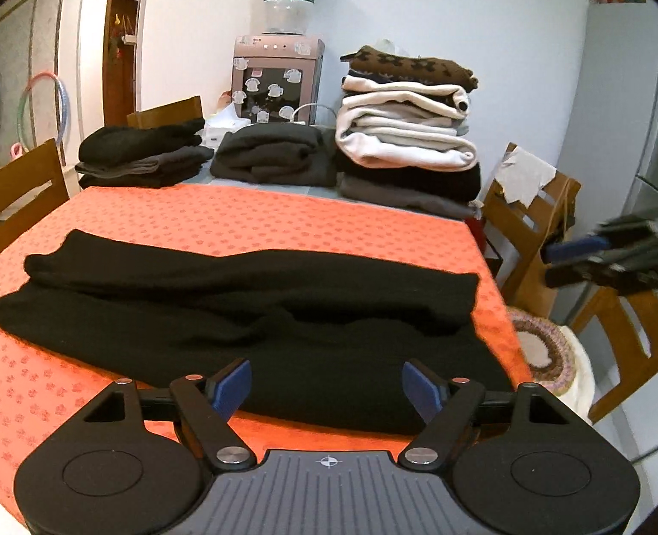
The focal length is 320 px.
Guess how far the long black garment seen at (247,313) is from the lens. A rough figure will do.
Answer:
Its depth is about 27 centimetres.
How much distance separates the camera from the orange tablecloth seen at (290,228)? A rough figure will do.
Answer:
Somewhere near 46 centimetres.
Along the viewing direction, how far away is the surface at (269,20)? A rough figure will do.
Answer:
It's 82 centimetres away.
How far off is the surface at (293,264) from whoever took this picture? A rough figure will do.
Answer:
30 centimetres.
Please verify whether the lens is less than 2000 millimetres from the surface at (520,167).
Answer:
Yes.
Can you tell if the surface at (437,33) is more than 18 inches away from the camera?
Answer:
Yes.
